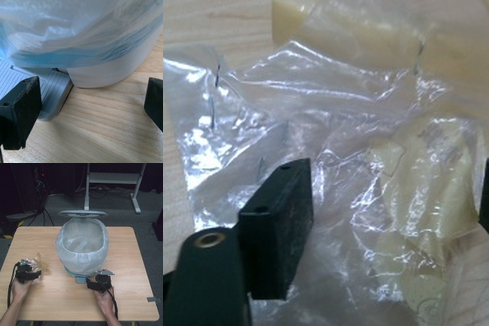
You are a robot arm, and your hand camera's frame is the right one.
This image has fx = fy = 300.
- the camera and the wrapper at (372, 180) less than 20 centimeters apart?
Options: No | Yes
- Yes
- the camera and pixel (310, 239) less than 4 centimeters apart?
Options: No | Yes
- No
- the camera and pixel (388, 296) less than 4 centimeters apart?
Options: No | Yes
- No
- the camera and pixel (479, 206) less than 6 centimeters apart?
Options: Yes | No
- No
